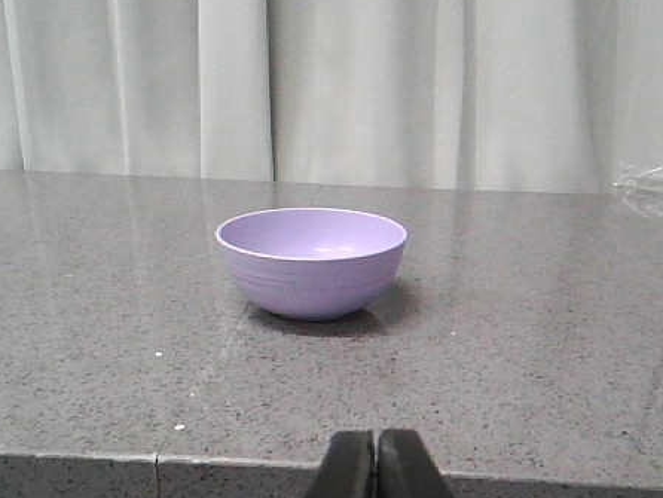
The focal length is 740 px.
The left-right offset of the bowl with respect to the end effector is 0.039 m left.
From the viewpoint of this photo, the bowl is 0.457 m away.
